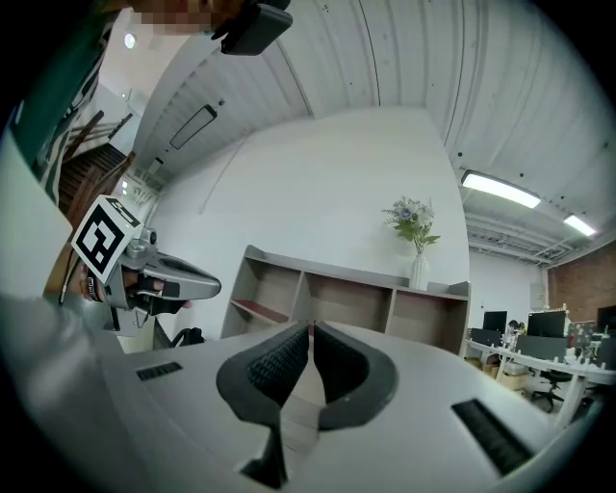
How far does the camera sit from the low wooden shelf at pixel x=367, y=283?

0.449m

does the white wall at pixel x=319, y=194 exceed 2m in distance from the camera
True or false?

false

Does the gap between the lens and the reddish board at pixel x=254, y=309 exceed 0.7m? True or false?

false

